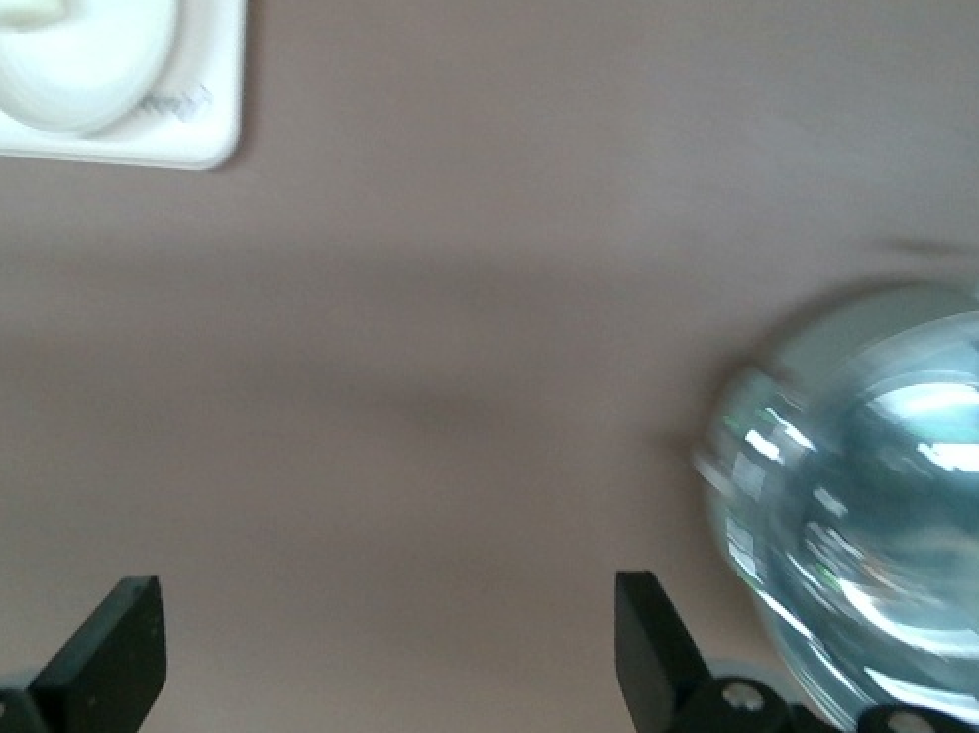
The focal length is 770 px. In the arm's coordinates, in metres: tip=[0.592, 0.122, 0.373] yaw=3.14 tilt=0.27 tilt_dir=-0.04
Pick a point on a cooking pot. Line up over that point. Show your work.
Cooking pot: pixel (912, 504)
Spot straight below the gripper: (570, 336)
Gap right in the image ≈ 0.203 m
Gap up in the image ≈ -0.089 m
Image right, in the arm's axes = (cos(yaw), sin(yaw)) = (cos(3.14), sin(3.14)) = (-1.000, 0.002)
Image up, in the arm's axes = (-sin(yaw), cos(yaw)) = (-0.002, -1.000)
Move = gap right × image right + gap up × image up = 0.203 × (-1.000, 0.002) + (-0.089) × (-0.002, -1.000) = (-0.203, 0.089) m
Target = tip + move = (0.592, 0.122) + (-0.203, 0.089) = (0.389, 0.211) m
Length of the move = √((-0.203)² + 0.089²) = 0.222 m
Lined up to begin with (within 0.02 m)? 0.222 ≥ 0.02, so no
